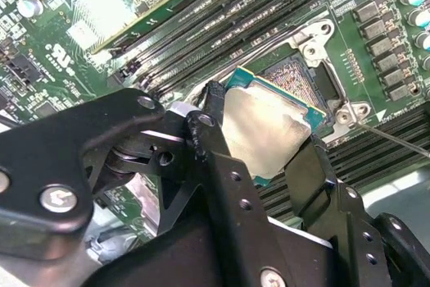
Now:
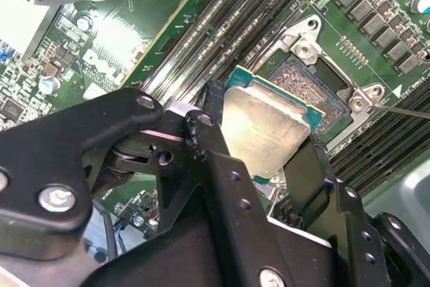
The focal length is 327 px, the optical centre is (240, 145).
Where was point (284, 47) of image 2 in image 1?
[293, 42]
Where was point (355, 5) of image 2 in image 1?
[370, 23]
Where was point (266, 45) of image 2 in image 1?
[276, 36]
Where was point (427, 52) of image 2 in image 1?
[416, 86]
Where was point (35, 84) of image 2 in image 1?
[12, 2]
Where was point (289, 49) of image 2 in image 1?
[297, 46]
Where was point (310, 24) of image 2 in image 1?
[323, 27]
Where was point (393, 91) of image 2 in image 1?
[377, 114]
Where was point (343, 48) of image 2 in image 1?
[346, 61]
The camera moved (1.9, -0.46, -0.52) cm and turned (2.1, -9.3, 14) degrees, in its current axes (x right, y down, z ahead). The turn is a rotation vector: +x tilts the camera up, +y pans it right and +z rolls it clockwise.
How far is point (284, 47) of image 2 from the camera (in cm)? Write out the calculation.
Same point in image 1: (293, 42)
Lens distortion: small
Without the rotation = (293, 42) rotated by (-2.1, 9.3, -14) degrees = (322, 35)
Disparity in x = 322 - 284 = 38 px
Pixels from centre = 322 - 240 = 82 px
Depth = (focal length * move right - pixels from centre * move ahead) / disparity = (327 * 1.9 - 82 * (-0.52)) / 38 = (621.3 - (-42.64)) / 38 = 663.94 / 38 = 17.5 cm
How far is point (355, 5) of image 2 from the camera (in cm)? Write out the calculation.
Same point in image 1: (370, 23)
Lens distortion: small
Without the rotation = (370, 23) rotated by (-2.1, 9.3, -14) degrees = (398, -8)
Disparity in x = 398 - 355 = 43 px
Pixels from centre = 398 - 240 = 158 px
Depth = (focal length * move right - pixels from centre * move ahead) / disparity = (327 * 1.9 - 158 * (-0.52)) / 43 = (621.3 - (-82.16)) / 43 = 703.46 / 43 = 16.4 cm
